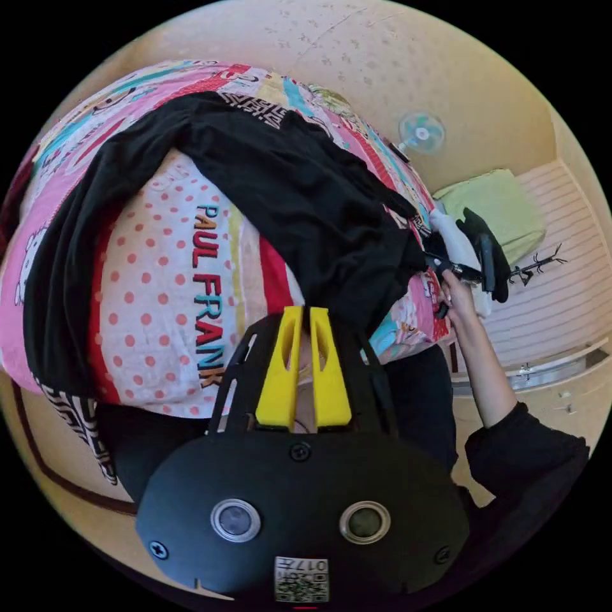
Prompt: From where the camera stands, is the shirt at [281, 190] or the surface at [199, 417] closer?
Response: the surface at [199, 417]

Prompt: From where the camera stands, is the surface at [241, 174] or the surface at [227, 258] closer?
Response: the surface at [227, 258]

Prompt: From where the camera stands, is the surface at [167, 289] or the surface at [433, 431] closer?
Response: the surface at [167, 289]

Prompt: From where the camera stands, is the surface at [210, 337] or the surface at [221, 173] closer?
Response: the surface at [210, 337]

